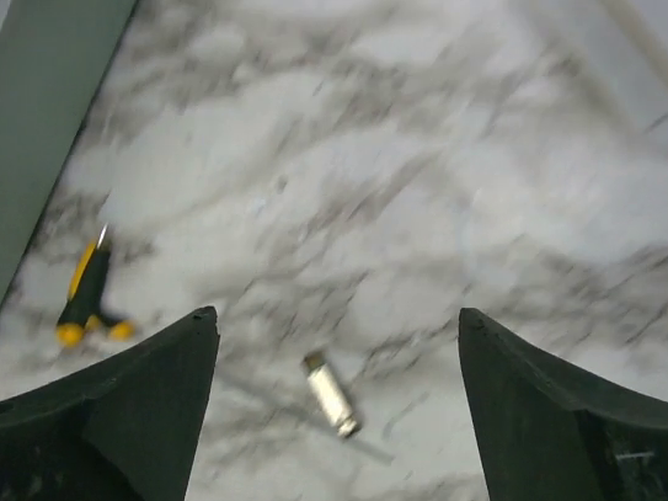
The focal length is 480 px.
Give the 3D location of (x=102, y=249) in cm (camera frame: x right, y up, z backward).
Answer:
(-16.4, 0.1, -34.9)

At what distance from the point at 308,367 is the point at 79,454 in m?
0.249

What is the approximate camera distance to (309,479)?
331 mm

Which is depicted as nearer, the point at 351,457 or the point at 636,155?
the point at 636,155

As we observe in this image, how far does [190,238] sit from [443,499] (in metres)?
0.245

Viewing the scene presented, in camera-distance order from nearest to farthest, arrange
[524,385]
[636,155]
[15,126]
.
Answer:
[524,385], [636,155], [15,126]

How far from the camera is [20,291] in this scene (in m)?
0.378

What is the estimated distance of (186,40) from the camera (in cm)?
33.3

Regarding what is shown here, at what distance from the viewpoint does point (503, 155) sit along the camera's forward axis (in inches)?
11.33

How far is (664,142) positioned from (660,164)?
0.013 m

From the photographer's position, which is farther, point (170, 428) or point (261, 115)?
point (261, 115)

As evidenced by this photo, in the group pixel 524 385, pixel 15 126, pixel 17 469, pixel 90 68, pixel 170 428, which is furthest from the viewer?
pixel 90 68

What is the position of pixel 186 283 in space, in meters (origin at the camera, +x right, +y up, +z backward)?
(-0.104, -0.023, -0.344)

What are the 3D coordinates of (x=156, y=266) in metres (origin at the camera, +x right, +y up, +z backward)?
(-0.126, -0.012, -0.349)

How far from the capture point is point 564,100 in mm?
278

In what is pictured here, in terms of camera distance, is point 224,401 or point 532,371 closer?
point 532,371

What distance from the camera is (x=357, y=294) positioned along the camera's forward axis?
0.315 metres

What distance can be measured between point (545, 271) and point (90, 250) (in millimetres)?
307

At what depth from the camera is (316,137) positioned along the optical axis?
0.315 m

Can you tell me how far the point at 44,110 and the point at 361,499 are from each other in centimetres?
32.5

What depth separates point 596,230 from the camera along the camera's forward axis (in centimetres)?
27.8

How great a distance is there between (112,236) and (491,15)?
0.969ft

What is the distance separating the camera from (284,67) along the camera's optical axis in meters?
0.318
